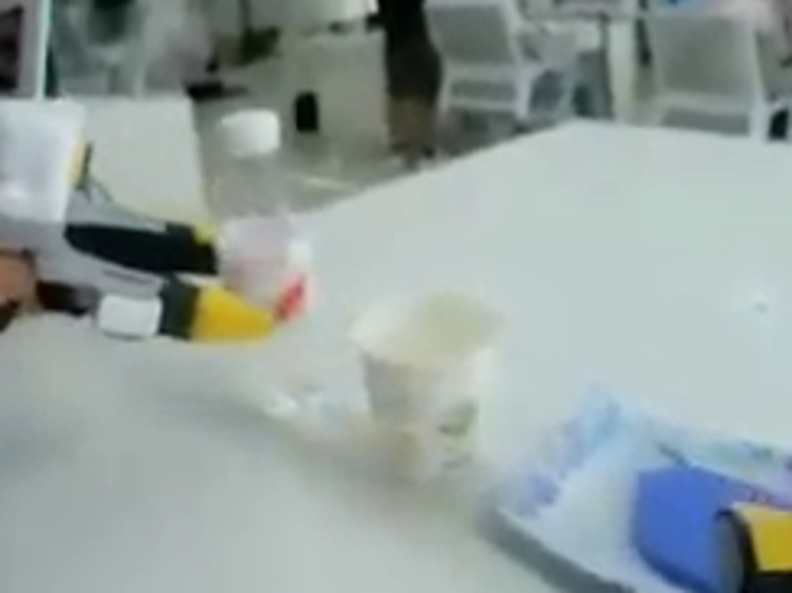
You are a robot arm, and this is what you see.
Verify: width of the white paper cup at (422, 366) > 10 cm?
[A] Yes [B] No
[B]
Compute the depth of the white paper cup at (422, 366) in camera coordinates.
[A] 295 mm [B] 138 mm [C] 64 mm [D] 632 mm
[A]
